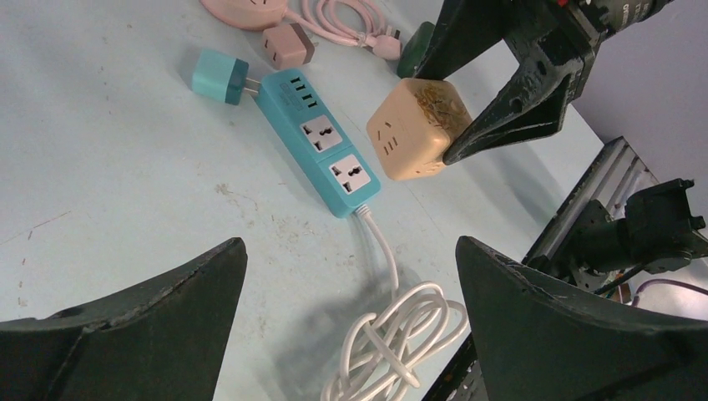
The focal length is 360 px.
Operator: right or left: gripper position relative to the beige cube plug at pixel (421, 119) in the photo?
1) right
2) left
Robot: 2) left
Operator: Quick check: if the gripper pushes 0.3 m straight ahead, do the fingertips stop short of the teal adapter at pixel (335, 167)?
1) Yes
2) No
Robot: 2) No
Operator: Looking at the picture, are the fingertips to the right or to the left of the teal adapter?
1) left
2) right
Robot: 2) right
